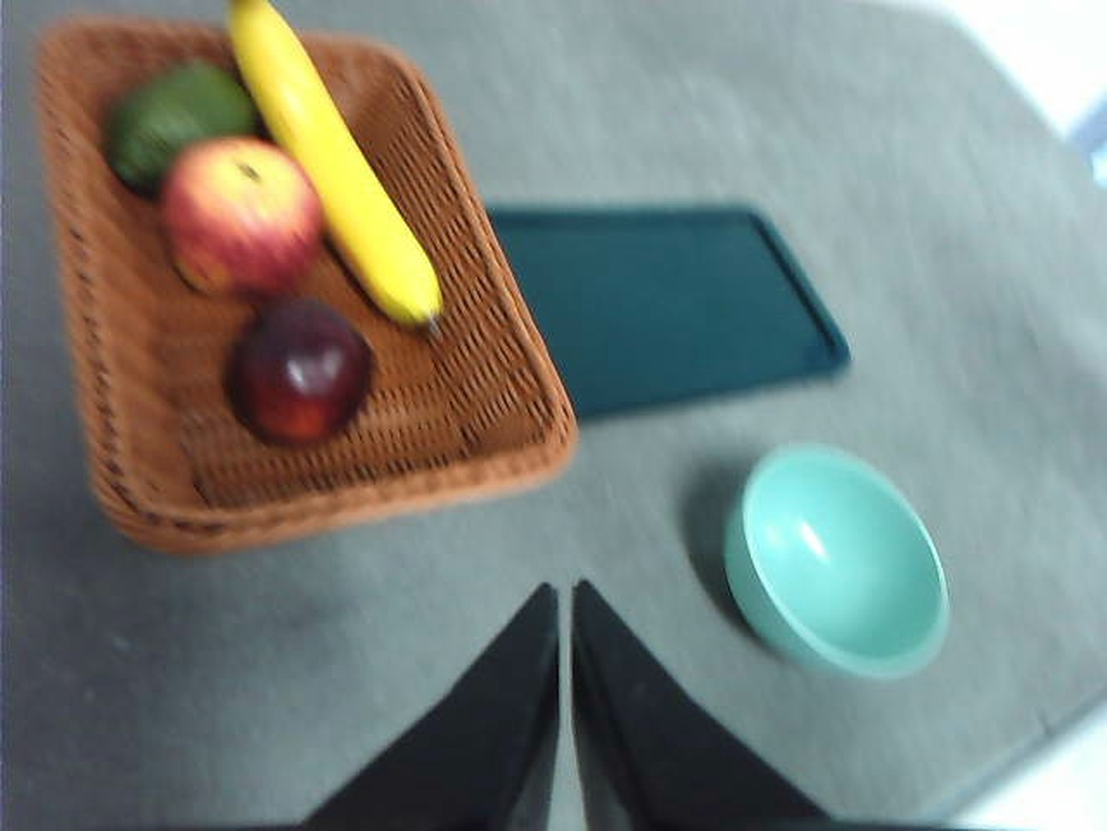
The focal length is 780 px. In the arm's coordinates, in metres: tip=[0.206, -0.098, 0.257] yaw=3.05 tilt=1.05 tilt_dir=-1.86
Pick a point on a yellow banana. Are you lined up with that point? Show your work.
Yellow banana: pixel (331, 161)
Spot straight below the gripper: below the picture
Gap right in the picture ≈ -0.075 m
Gap up in the picture ≈ 0.301 m
Picture right, in the arm's axes = (cos(yaw), sin(yaw)) = (cos(3.05), sin(3.05)) = (-0.996, 0.091)
Picture up, in the arm's axes = (-sin(yaw), cos(yaw)) = (-0.091, -0.996)
Move = gap right * picture right + gap up * picture up = -0.075 * (-0.996, 0.091) + 0.301 * (-0.091, -0.996) = (0.047, -0.307) m
Goal = tip + move = (0.206, -0.098) + (0.047, -0.307) = (0.253, -0.405) m
Length of the move = sqrt(0.047^2 + (-0.307)^2) = 0.311 m
Lined up (within 0.02 m)? 0.311 >= 0.02, so no
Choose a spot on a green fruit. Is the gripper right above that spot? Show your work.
Green fruit: pixel (179, 120)
Spot straight below the gripper: below the picture
Gap right in the picture ≈ -0.145 m
Gap up in the picture ≈ 0.293 m
Picture right, in the arm's axes = (cos(yaw), sin(yaw)) = (cos(3.05), sin(3.05)) = (-0.996, 0.091)
Picture up, in the arm's axes = (-sin(yaw), cos(yaw)) = (-0.091, -0.996)
Move = gap right * picture right + gap up * picture up = -0.145 * (-0.996, 0.091) + 0.293 * (-0.091, -0.996) = (0.118, -0.305) m
Goal = tip + move = (0.206, -0.098) + (0.118, -0.305) = (0.324, -0.403) m
Length of the move = sqrt(0.118^2 + (-0.305)^2) = 0.327 m
Lined up (within 0.02 m)? 0.327 >= 0.02, so no
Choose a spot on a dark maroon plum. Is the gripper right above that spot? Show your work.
Dark maroon plum: pixel (300, 369)
Spot straight below the gripper: below the picture
Gap right in the picture ≈ -0.063 m
Gap up in the picture ≈ 0.164 m
Picture right, in the arm's axes = (cos(yaw), sin(yaw)) = (cos(3.05), sin(3.05)) = (-0.996, 0.091)
Picture up, in the arm's axes = (-sin(yaw), cos(yaw)) = (-0.091, -0.996)
Move = gap right * picture right + gap up * picture up = -0.063 * (-0.996, 0.091) + 0.164 * (-0.091, -0.996) = (0.048, -0.169) m
Goal = tip + move = (0.206, -0.098) + (0.048, -0.169) = (0.254, -0.267) m
Length of the move = sqrt(0.048^2 + (-0.169)^2) = 0.176 m
Lined up (within 0.02 m)? 0.176 >= 0.02, so no
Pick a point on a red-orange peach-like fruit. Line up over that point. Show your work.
Red-orange peach-like fruit: pixel (244, 210)
Spot straight below the gripper: below the picture
Gap right in the picture ≈ -0.102 m
Gap up in the picture ≈ 0.235 m
Picture right, in the arm's axes = (cos(yaw), sin(yaw)) = (cos(3.05), sin(3.05)) = (-0.996, 0.091)
Picture up, in the arm's axes = (-sin(yaw), cos(yaw)) = (-0.091, -0.996)
Move = gap right * picture right + gap up * picture up = -0.102 * (-0.996, 0.091) + 0.235 * (-0.091, -0.996) = (0.080, -0.243) m
Goal = tip + move = (0.206, -0.098) + (0.080, -0.243) = (0.286, -0.341) m
Length of the move = sqrt(0.080^2 + (-0.243)^2) = 0.256 m
Lined up before the move (within 0.02 m)? 0.256 >= 0.02, so no
